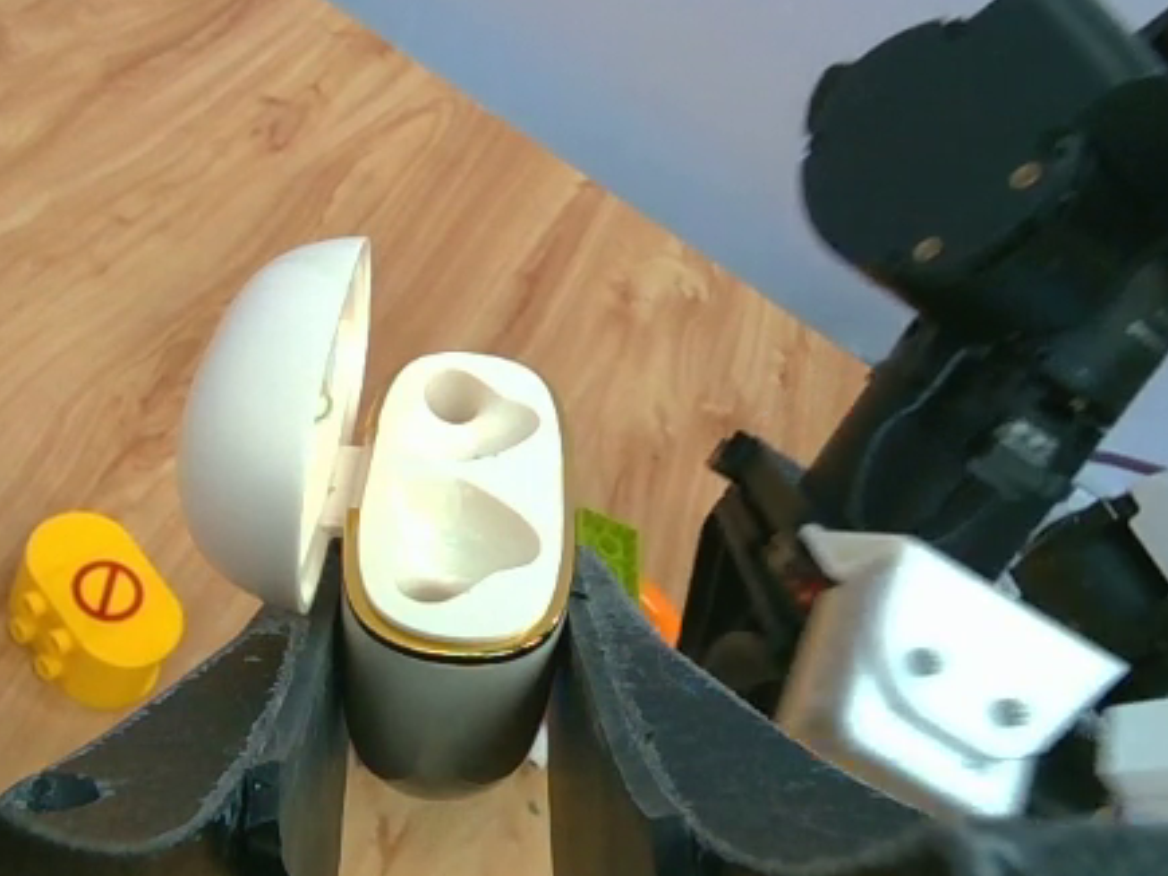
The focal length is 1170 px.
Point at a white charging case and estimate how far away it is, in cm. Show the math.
Pixel: (433, 485)
Edges: (239, 293), (544, 689)
Size in the image = √((544 - 239)² + (689 - 293)²) = 500 px
Physical size ≈ 5.0 cm
Distance = focal length × physical size / size in the image = 1170 × 5.0 / 500 = 11.7 cm
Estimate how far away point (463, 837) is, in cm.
43.2
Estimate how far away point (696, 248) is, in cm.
85.7
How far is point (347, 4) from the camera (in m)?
0.83
